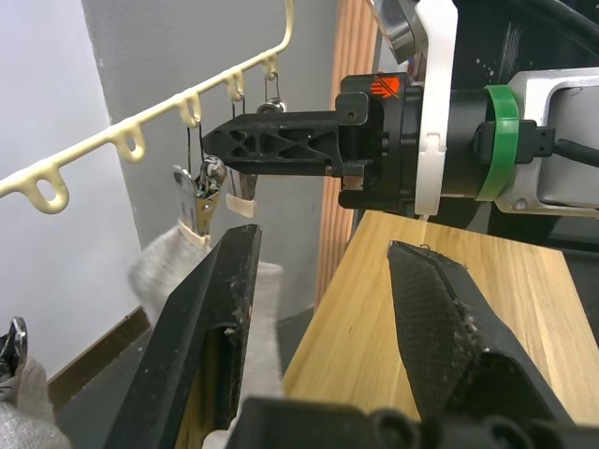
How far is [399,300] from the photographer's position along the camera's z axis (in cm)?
9.6

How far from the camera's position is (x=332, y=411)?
0.048 m

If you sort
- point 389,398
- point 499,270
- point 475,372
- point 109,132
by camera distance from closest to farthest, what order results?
point 475,372, point 109,132, point 389,398, point 499,270

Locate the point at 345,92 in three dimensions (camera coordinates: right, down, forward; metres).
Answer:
(0.018, -0.053, 0.148)

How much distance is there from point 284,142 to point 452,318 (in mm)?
110

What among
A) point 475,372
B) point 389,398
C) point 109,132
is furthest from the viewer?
point 389,398

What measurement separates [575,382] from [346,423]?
396mm

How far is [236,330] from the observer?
6.3 cm

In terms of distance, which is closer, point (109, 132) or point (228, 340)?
point (228, 340)

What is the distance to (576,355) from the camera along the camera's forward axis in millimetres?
354

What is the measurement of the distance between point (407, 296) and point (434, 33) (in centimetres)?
10.8

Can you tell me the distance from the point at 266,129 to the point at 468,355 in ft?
0.398

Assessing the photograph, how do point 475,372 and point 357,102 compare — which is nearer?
point 475,372

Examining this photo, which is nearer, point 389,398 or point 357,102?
point 357,102

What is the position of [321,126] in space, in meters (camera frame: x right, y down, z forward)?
(0.009, -0.039, 0.151)

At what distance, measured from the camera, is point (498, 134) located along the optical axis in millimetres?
136

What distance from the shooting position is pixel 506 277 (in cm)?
45.4

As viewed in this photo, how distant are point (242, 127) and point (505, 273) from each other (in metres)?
0.427

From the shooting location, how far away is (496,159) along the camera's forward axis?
0.140 m

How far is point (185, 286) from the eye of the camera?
0.072m

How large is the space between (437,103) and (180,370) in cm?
13.0

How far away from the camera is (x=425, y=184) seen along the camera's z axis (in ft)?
0.496

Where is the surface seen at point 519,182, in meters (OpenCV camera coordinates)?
(0.088, -0.016, 0.146)
